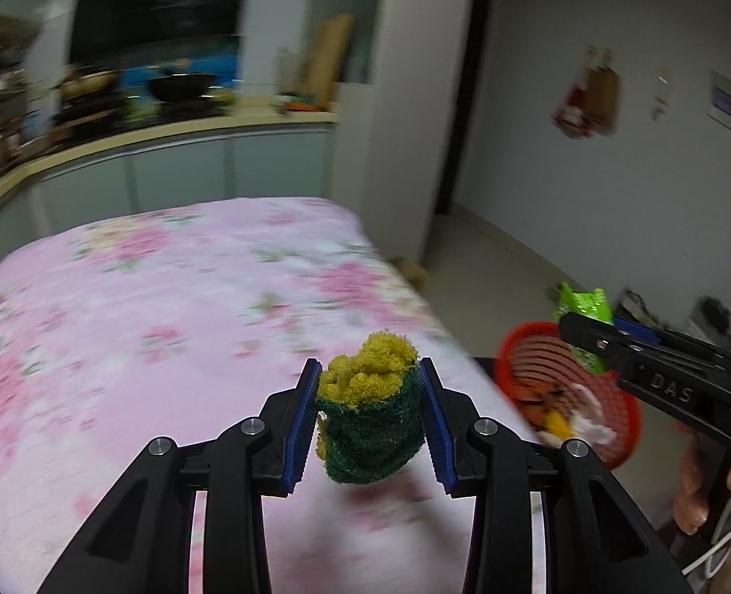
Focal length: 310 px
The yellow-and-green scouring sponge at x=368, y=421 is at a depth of nine centimetres.
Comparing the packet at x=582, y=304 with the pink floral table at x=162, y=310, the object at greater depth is the pink floral table.
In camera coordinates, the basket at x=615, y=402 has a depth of twenty-nine centimetres.
